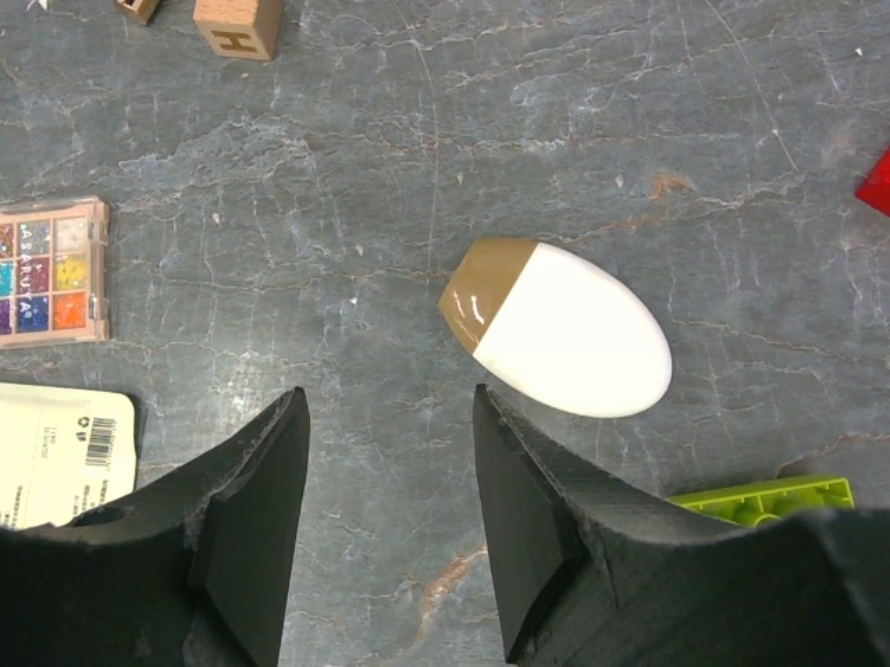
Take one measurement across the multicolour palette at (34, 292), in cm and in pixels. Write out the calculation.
Physical size: about 6.9 cm
Edges: (34, 204), (34, 343)
Apparent size = 343 - 204 = 139 px
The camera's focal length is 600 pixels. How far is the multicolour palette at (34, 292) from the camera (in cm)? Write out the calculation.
Depth = focal length * physical size / apparent size = 600 * 6.9 / 139 = 29.8 cm
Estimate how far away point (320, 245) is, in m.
0.284
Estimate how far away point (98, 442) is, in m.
0.281
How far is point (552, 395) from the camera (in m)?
0.248
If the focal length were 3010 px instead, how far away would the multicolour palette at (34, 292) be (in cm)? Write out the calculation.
Depth = focal length * physical size / apparent size = 3010 * 6.9 / 139 = 149.4 cm
